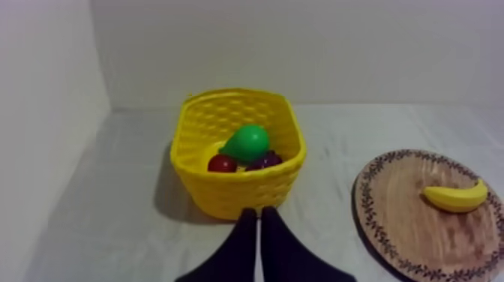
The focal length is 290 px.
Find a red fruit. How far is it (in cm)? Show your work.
Location: (222, 163)
Edges: (208, 163), (236, 163)
Size in the image = 236 - 208 = 28 px
Physical size ≈ 4.6 cm
Depth = focal length · physical size / size in the image = 290 · 4.6 / 28 = 47.6 cm
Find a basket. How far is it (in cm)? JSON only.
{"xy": [238, 190], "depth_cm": 35.7}
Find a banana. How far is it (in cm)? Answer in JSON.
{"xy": [454, 197], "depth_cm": 38.5}
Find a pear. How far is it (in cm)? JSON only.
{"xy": [246, 142], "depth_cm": 48.5}
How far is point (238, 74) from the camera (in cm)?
65.5
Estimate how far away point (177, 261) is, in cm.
36.1
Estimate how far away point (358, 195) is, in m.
0.437
